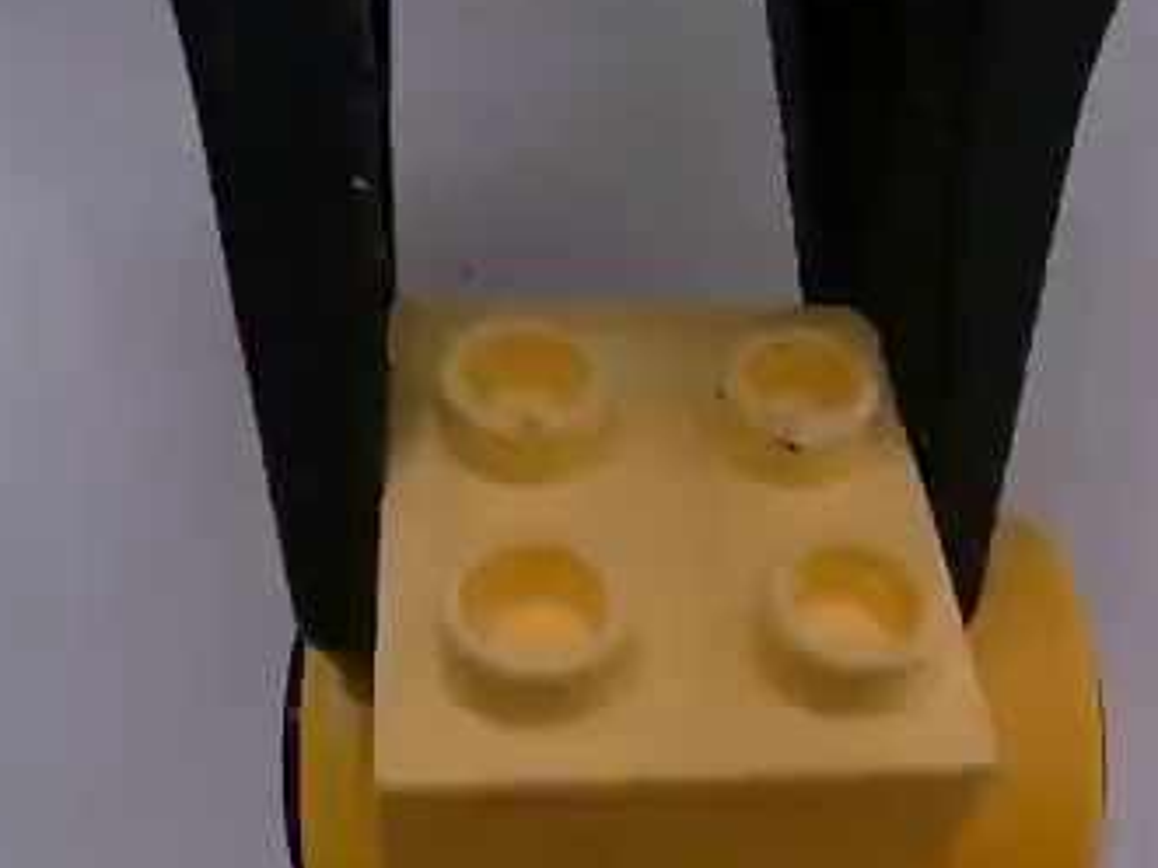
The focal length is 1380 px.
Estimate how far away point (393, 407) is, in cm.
8.4
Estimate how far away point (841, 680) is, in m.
0.07
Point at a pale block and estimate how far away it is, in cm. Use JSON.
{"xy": [669, 596], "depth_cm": 7.8}
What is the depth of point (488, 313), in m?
0.09
